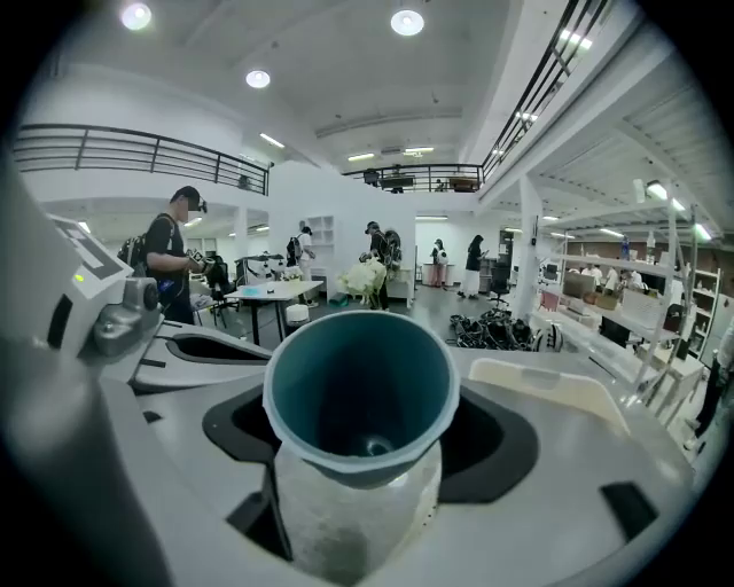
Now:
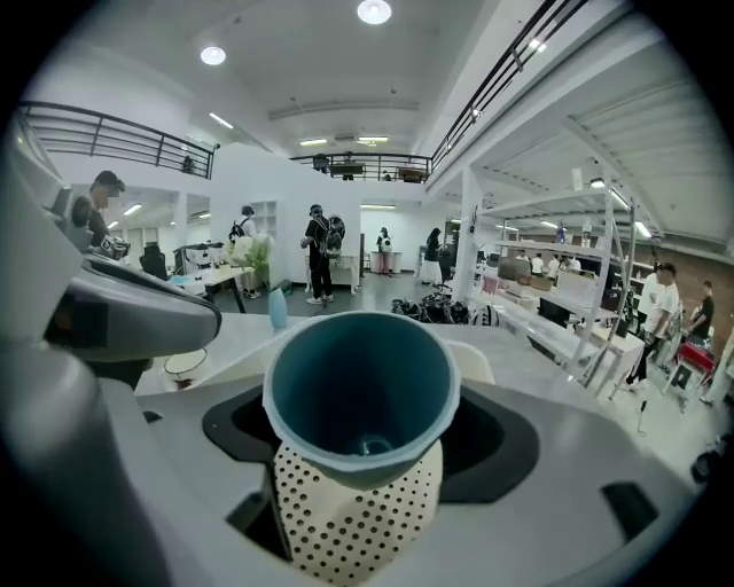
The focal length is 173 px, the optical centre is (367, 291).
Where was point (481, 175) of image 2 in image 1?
[538, 184]
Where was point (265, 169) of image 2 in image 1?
[320, 185]
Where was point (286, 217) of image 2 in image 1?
[342, 231]
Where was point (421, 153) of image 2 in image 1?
[469, 160]
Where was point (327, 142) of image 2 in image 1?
[374, 156]
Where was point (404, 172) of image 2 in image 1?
[454, 182]
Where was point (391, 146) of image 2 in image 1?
[438, 155]
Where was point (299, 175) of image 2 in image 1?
[351, 190]
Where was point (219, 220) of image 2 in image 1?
[276, 233]
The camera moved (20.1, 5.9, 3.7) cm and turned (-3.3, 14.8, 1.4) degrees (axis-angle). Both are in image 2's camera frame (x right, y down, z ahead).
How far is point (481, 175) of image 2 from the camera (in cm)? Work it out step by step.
Same point in image 1: (538, 184)
Lens distortion: too large to triangulate
Estimated depth ≈ 224.2 cm
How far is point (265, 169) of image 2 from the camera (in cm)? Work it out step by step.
Same point in image 1: (320, 185)
Lens distortion: too large to triangulate
Estimated depth ≈ 297.4 cm
